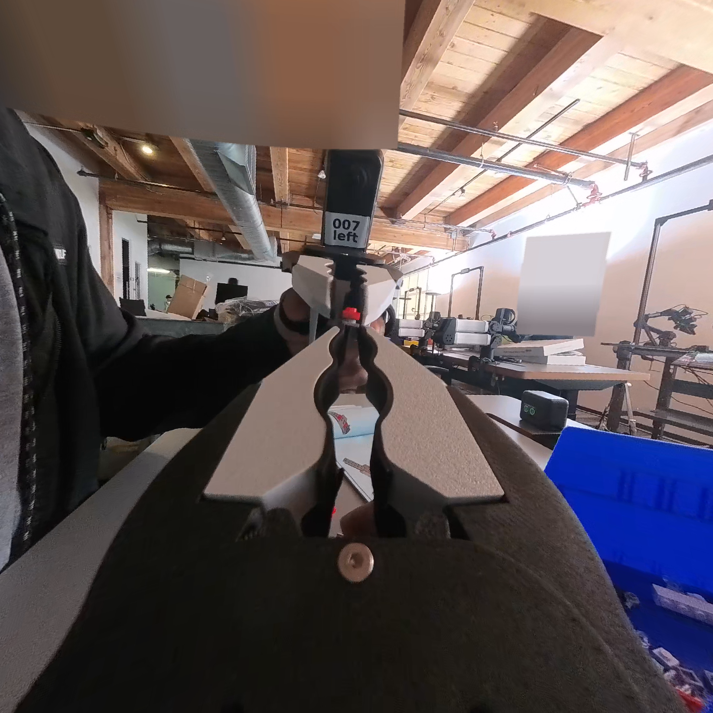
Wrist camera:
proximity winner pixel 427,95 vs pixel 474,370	pixel 474,370
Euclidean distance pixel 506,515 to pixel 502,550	8 millimetres
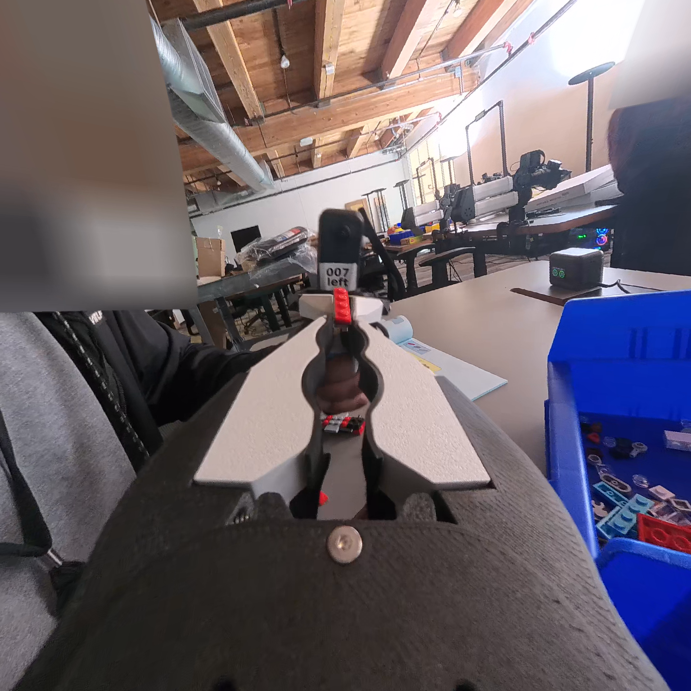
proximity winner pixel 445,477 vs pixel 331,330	pixel 445,477
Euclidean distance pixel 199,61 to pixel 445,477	3888 millimetres
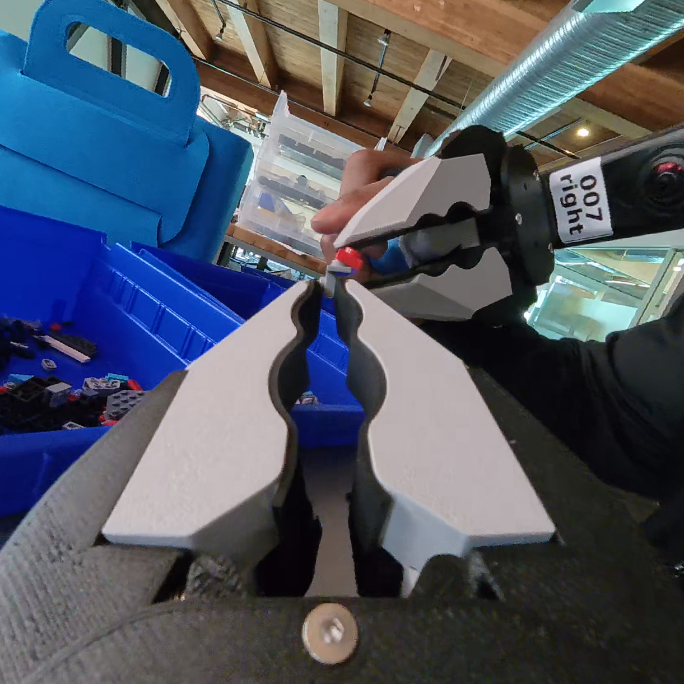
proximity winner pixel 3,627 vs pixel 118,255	pixel 3,627
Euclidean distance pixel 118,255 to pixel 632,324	5576 millimetres
